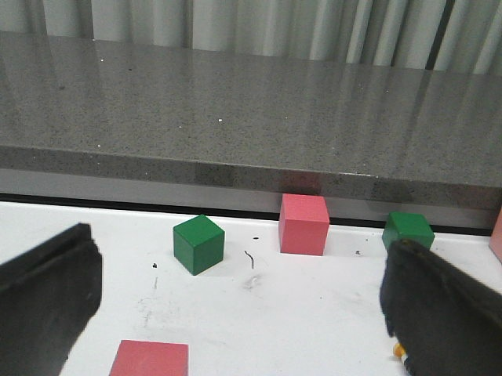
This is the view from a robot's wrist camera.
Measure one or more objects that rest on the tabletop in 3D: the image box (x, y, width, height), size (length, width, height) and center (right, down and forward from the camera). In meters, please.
- green block: [173, 215, 51, 60], [0.048, 0.047, 0.048], [-0.068, 0.076, 0.494] m

